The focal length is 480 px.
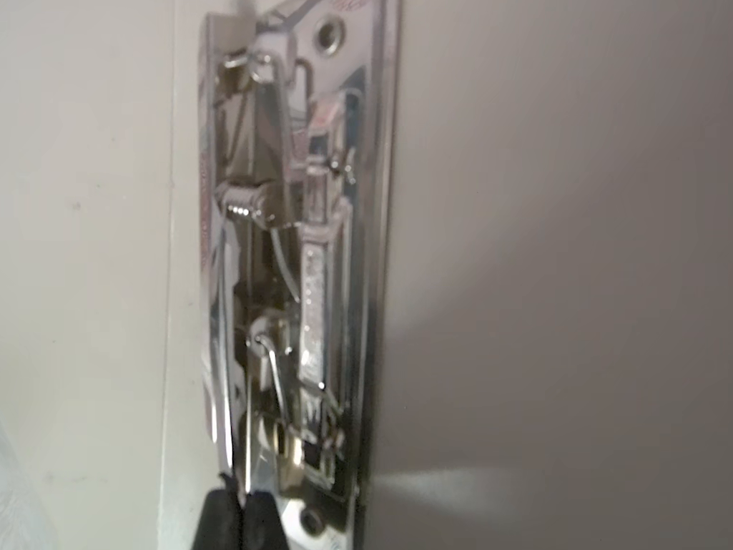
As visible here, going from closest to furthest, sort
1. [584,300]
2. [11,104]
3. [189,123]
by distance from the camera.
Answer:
1. [584,300]
2. [189,123]
3. [11,104]

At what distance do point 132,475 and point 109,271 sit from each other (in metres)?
0.053

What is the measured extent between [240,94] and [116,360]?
7.5cm

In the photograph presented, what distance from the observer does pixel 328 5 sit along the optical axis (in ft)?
0.266

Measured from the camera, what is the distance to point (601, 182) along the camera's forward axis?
0.072m

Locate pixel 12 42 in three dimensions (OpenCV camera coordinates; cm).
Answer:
(-11.0, -6.8, 12.5)

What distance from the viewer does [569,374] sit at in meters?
0.077

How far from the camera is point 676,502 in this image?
0.075 m

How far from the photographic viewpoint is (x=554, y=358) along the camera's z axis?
0.255ft

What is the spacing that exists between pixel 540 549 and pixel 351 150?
6.4cm

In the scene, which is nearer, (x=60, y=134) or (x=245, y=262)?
(x=245, y=262)

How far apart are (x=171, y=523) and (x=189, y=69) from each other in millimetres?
105

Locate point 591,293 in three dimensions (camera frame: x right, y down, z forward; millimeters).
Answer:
(29, 2, 75)

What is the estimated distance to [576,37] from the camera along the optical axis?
0.071 metres

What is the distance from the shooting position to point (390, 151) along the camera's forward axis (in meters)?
0.081

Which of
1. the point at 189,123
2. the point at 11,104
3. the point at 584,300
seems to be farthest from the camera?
the point at 11,104

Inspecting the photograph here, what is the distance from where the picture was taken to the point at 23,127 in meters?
0.126

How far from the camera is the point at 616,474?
77mm

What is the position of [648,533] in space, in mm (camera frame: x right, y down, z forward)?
(35, 32, 77)

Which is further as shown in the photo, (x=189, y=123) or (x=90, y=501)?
(x=90, y=501)
